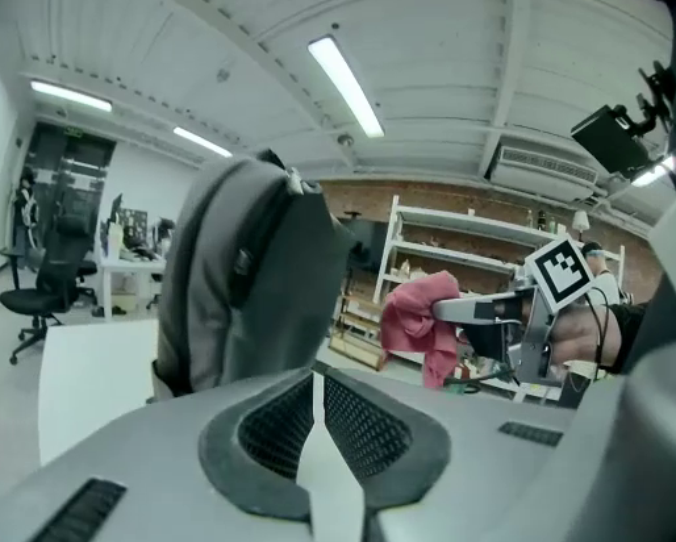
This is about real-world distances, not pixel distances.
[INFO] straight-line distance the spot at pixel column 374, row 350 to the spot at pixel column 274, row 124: 3.56 m.
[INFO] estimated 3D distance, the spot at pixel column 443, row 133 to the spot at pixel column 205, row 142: 3.54 m.
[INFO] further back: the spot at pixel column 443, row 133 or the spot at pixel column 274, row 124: The spot at pixel column 274, row 124.
